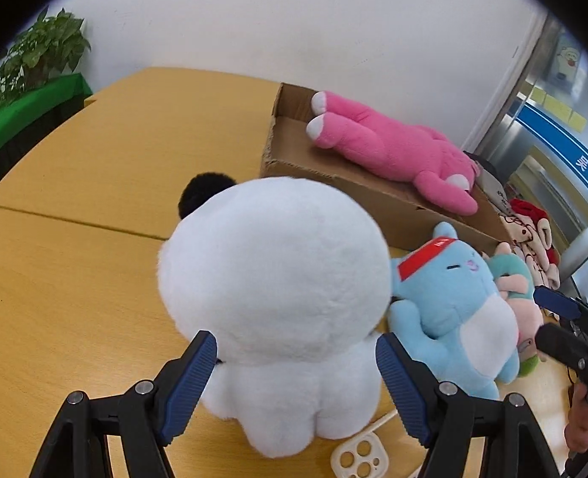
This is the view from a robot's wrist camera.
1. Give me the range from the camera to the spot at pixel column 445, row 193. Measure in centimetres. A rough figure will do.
Its depth is about 38 cm.
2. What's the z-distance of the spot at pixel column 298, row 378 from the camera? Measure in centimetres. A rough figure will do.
Approximately 13 cm.
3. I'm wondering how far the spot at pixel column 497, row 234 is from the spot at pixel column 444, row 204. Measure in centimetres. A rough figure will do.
It's about 12 cm.
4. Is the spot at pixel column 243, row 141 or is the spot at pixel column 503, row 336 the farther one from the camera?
The spot at pixel column 243, row 141 is farther.
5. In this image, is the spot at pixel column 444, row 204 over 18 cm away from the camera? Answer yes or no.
Yes
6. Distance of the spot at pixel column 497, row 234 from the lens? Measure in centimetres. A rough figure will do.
The depth is 36 cm.
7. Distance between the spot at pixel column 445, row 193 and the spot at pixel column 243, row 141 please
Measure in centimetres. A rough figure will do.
I get 36 cm.
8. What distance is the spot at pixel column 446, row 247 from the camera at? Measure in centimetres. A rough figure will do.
Roughly 22 cm.
